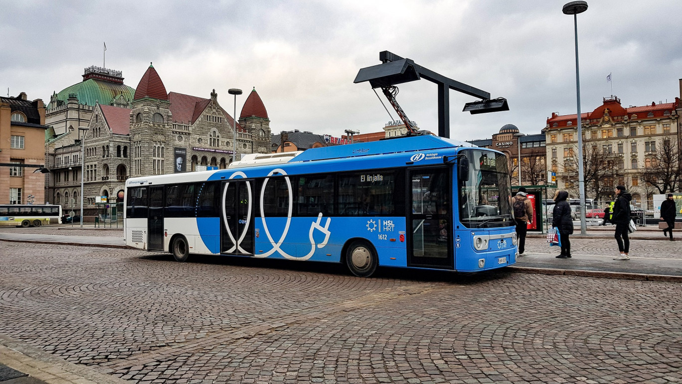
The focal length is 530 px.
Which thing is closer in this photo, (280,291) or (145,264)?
(280,291)

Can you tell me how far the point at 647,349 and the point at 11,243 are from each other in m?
31.6

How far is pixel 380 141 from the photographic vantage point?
12344 mm

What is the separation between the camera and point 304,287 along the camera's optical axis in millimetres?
10305

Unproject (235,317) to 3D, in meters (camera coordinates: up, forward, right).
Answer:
(-1.75, 7.37, -1.47)

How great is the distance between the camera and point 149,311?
790 cm

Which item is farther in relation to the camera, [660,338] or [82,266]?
[82,266]

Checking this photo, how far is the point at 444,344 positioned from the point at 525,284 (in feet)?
17.3

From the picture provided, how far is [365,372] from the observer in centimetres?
488

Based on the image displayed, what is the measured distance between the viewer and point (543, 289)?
9609 mm

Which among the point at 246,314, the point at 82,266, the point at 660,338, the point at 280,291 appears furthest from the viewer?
the point at 82,266

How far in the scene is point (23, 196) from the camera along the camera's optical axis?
7106 centimetres

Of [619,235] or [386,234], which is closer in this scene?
[386,234]

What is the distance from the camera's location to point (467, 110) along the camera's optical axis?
17.4 m

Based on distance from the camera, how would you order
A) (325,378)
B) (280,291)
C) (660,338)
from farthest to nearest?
1. (280,291)
2. (660,338)
3. (325,378)

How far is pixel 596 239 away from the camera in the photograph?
2316 centimetres

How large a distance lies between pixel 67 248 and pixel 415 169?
59.8ft

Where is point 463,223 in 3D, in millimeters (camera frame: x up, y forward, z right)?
(-606, 10297, 2389)

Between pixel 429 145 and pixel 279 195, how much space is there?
4.33 meters

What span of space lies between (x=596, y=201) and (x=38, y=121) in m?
73.3

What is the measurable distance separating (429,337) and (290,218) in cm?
763

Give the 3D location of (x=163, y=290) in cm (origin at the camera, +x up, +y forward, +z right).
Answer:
(-187, 1006, -338)

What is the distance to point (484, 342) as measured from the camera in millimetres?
5828
